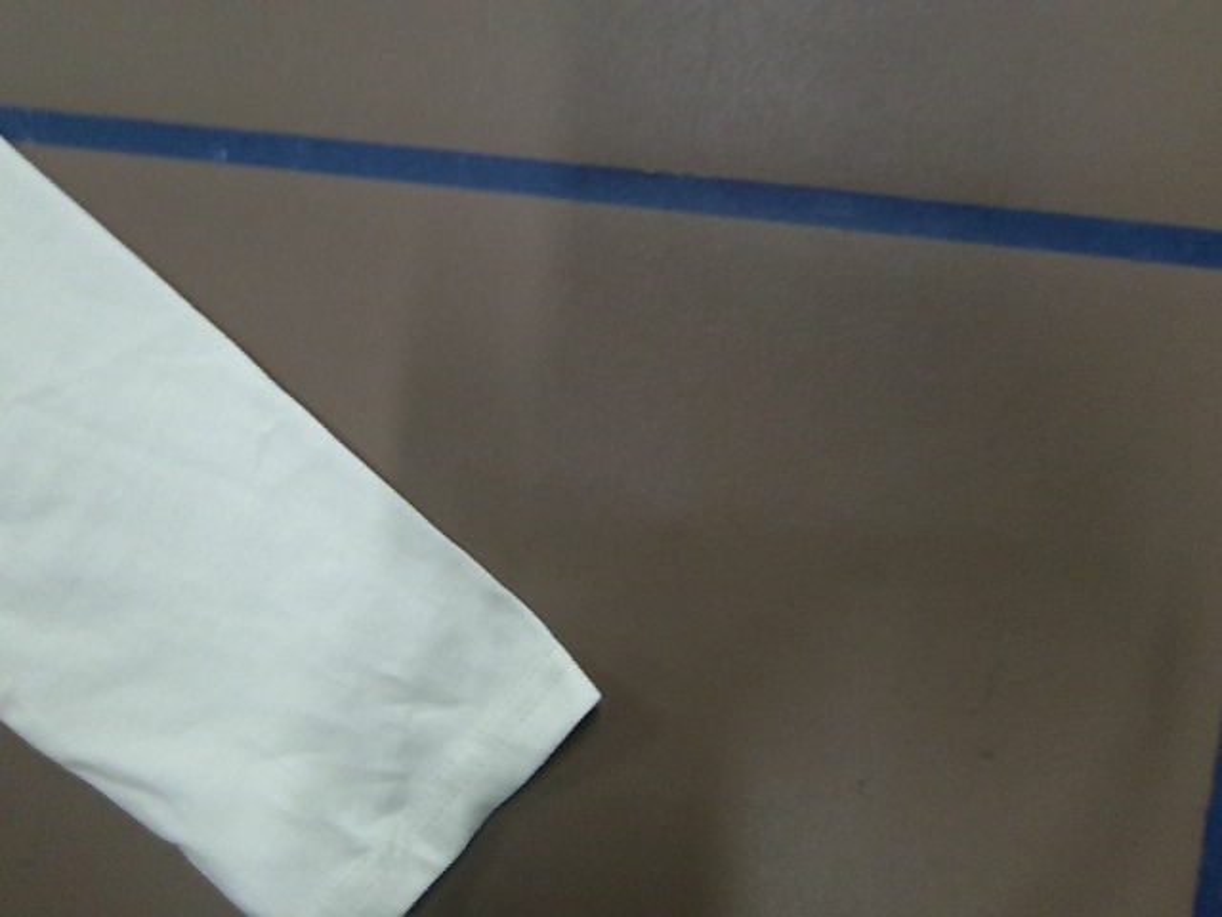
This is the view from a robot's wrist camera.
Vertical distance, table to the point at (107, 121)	0 cm
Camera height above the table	24 cm
